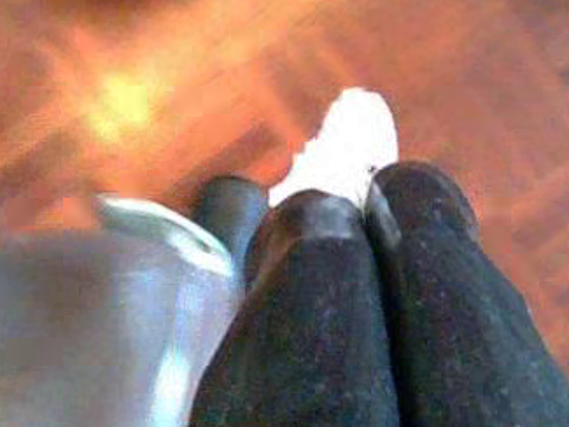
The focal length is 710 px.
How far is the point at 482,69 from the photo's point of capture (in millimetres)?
627

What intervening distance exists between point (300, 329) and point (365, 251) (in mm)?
16

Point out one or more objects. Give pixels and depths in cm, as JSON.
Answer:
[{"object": "small white scrap", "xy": [340, 151], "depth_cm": 10.3}, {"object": "parquet floor", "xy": [519, 63], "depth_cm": 62.7}]

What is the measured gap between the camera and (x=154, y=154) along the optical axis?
0.64 meters

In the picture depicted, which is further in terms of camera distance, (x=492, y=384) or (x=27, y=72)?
(x=27, y=72)

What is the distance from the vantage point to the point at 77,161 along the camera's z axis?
2.102 feet

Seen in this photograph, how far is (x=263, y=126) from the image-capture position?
634mm

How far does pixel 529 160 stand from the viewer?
63.7 cm

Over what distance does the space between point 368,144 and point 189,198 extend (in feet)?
1.79

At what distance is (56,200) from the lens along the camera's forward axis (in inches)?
25.38

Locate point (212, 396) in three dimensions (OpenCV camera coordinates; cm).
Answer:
(-0.6, 1.5, 6.2)

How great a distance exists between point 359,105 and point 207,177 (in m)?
0.53

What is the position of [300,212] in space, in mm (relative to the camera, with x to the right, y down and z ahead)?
(2, 0, 81)

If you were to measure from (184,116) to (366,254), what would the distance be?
1.892ft

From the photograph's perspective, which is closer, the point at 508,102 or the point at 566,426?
the point at 566,426

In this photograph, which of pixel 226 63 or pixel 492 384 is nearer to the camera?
pixel 492 384

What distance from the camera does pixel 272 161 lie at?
2.092 ft

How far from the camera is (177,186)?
0.64 m
